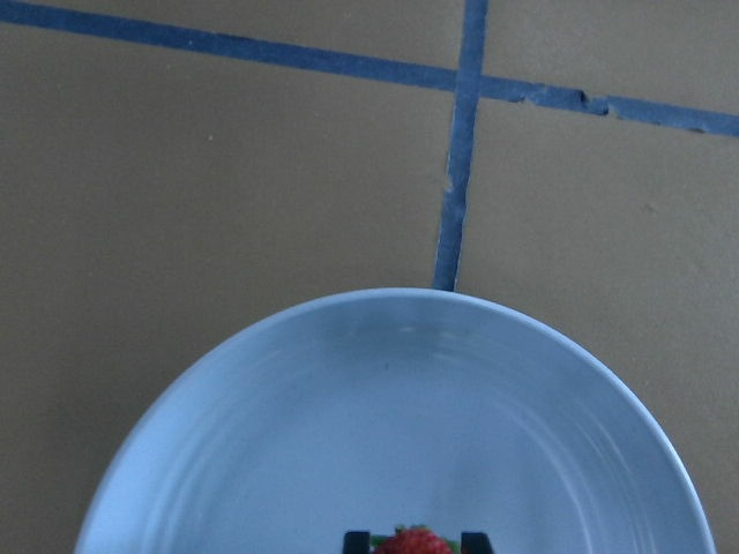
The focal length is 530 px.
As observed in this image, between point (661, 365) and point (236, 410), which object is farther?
point (661, 365)

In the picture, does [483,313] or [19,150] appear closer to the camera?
[483,313]

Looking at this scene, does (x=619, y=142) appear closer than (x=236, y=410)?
No

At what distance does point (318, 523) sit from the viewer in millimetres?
188

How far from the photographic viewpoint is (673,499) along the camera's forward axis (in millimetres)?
179

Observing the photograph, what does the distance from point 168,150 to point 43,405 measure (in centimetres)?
10.5

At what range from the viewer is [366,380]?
7.65 inches

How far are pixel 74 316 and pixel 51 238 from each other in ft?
0.103

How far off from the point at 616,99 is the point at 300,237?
14.2 centimetres

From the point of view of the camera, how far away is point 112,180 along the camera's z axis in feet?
0.675

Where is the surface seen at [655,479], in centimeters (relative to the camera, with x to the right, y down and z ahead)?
(9.7, 7.0, 18.2)

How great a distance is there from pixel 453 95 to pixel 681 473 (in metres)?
0.162

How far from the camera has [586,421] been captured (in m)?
0.189

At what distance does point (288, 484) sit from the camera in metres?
0.189

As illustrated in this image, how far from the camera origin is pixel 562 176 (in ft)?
0.706

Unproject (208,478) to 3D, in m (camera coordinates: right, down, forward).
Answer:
(-0.056, 0.070, 0.184)

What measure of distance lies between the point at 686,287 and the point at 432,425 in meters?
0.115

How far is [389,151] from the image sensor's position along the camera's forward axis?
0.213 meters

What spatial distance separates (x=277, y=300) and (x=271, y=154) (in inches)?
2.29

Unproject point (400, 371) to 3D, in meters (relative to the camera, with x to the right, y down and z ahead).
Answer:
(0.011, 0.035, 0.195)

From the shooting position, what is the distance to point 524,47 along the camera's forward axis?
22.3 cm
